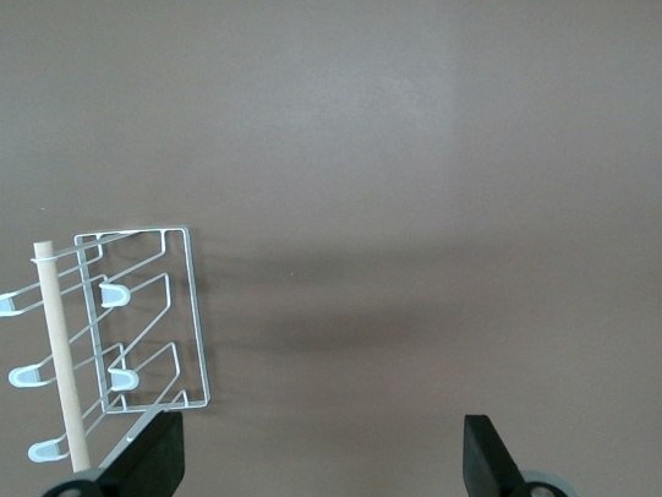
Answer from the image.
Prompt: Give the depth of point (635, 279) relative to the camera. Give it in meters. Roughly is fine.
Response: Roughly 0.56 meters from the viewpoint.

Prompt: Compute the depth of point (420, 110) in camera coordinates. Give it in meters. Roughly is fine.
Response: 0.53 meters.

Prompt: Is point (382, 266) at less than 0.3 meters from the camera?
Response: no

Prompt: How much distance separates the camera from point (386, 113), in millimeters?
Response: 534 millimeters from the camera.

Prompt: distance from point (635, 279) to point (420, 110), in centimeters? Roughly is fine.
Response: Roughly 33 centimeters.

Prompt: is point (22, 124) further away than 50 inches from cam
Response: no

